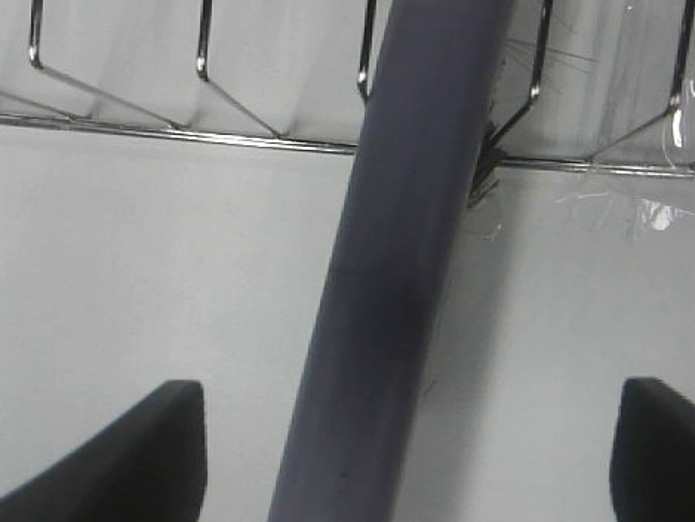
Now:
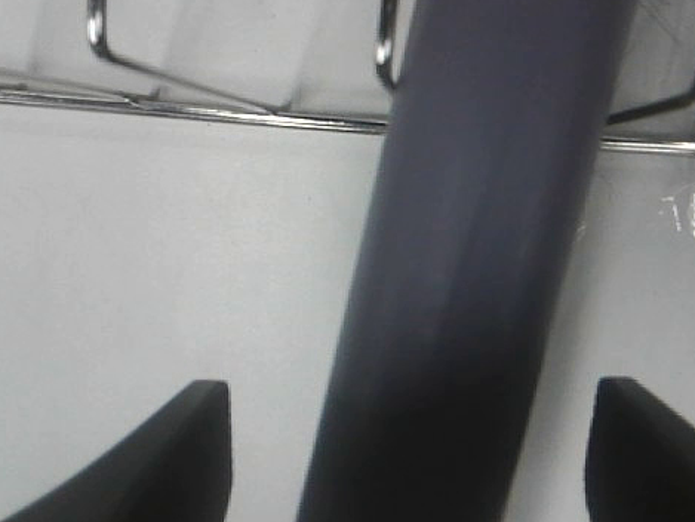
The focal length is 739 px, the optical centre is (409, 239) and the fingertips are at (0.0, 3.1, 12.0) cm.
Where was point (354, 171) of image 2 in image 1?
[335, 182]
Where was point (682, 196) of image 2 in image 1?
[569, 200]
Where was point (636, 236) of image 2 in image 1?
[538, 230]
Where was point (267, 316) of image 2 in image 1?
[267, 292]
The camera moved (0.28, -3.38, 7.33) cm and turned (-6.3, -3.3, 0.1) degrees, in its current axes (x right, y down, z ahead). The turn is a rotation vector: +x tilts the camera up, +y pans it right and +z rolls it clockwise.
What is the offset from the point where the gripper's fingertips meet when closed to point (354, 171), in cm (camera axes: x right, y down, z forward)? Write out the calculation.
In image 1: (335, 182)
Lens distortion: small
Corrected for the turn = (335, 182) rotated by (6.3, 3.3, -0.1) degrees = (377, 100)
Disparity in y = 100 - 171 = -71 px
Pixels from centre = 100 - 239 = -139 px
Depth = (focal length * move down - pixels from centre * move ahead) / disparity = (739 * (-3.38) - (-139) * 7.33) / (-71) = (-2497.82 - (-1018.87)) / (-71) = -1478.95 / (-71) = 20.8 cm
Right of the camera = (x - centre x) * depth / focal length = (354 - 409) * 20.8 / 739 = -1.5 cm
Down from the camera = (y - centre y) * depth / focal length = (171 - 239) * 20.8 / 739 = -1.9 cm
Offset = (right, down, depth) - fingertips = (-1.5, -1.9, 20.8) - (0.0, 3.1, 12.0) = (-1.5, -5.0, 8.8) cm
Between the fingers? no
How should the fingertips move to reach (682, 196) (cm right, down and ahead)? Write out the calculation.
In image 1: (569, 200)
Lens distortion: small
Corrected for the turn = (569, 200) rotated by (6.3, 3.3, -0.1) degrees = (616, 116)
Disparity in y = 116 - 196 = -80 px
Pixels from centre = 116 - 239 = -123 px
Depth = (focal length * move down - pixels from centre * move ahead) / disparity = (739 * (-3.38) - (-123) * 7.33) / (-80) = (-2497.82 - (-901.59)) / (-80) = -1596.23 / (-80) = 20.0 cm
Right of the camera = (x - centre x) * depth / focal length = (682 - 409) * 20.0 / 739 = 7.4 cm
Down from the camera = (y - centre y) * depth / focal length = (196 - 239) * 20.0 / 739 = -1.2 cm
Offset = (right, down, depth) - fingertips = (7.4, -1.2, 20.0) - (0.0, 3.1, 12.0) = (7.4, -4.3, 8.0) cm
Between the fingers? no
